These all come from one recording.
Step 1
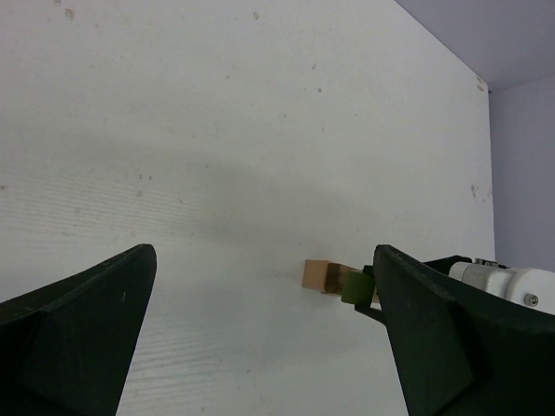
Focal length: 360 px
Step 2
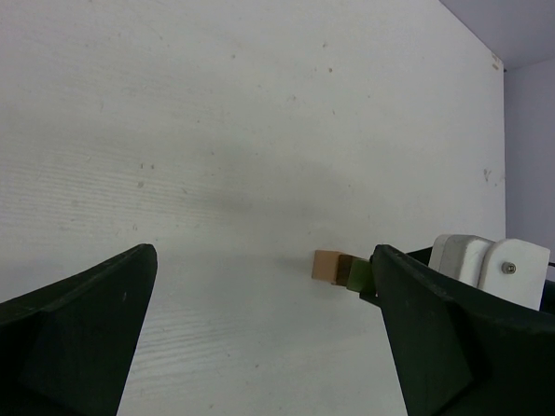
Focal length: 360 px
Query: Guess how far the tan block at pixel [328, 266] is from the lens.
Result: 14.0 inches, roughly.
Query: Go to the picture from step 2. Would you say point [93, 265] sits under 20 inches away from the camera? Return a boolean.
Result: true
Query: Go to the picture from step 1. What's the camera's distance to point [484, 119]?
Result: It's about 30.2 inches away.
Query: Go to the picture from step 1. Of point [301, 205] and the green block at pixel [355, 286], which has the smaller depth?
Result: The green block at pixel [355, 286].
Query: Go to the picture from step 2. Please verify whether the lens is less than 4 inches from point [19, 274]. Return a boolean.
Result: false
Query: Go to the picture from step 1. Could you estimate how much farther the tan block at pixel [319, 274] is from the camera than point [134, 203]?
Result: Depth difference is 3.7 inches.
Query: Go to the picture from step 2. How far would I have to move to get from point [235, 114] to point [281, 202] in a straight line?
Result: My estimate is 3.6 inches.
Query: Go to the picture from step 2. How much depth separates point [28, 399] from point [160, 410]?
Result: Approximately 7.3 inches.
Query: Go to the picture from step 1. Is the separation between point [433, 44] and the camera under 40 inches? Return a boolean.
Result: true
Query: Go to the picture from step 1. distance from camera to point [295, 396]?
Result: Looks like 14.3 inches.
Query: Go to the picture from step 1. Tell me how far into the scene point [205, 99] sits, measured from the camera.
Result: The depth is 12.7 inches.
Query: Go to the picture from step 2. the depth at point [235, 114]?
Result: I'd estimate 12.5 inches.
